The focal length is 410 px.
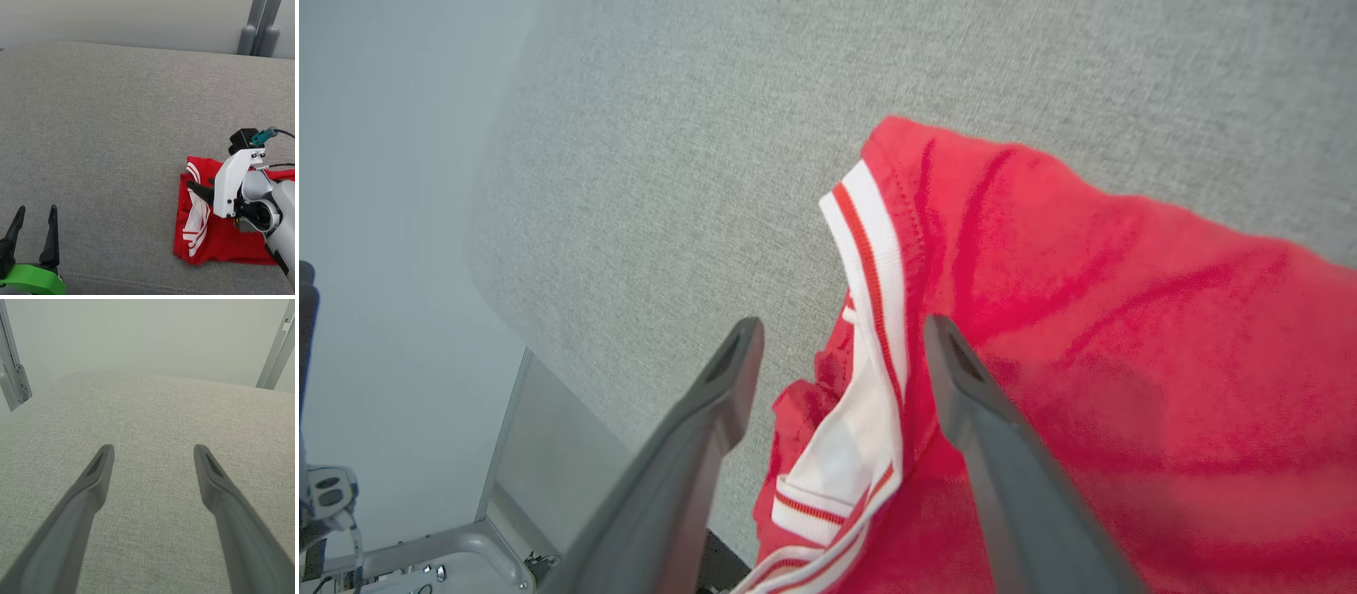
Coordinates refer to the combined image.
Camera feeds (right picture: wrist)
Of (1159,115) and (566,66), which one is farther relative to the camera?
(566,66)

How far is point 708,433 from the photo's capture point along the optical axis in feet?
0.24

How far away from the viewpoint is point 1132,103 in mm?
122

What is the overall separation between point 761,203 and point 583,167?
0.15 m

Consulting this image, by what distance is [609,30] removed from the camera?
26.6 cm

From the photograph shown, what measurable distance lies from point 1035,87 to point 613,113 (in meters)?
0.23

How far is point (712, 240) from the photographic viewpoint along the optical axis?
0.647 feet

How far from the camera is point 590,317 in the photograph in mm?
244

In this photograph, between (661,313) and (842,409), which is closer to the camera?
(842,409)

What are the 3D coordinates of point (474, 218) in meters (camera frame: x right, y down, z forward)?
(-0.295, -0.063, 0.332)

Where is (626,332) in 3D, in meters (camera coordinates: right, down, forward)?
(-0.112, 0.022, 0.227)

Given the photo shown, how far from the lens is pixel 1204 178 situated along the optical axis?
112 mm

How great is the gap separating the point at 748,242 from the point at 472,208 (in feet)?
1.01

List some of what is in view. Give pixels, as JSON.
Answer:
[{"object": "garment", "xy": [1125, 371]}]

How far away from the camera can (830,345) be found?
5.89 inches

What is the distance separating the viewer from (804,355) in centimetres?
16.7

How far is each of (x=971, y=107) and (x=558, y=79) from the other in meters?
0.30

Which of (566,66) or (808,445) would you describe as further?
(566,66)
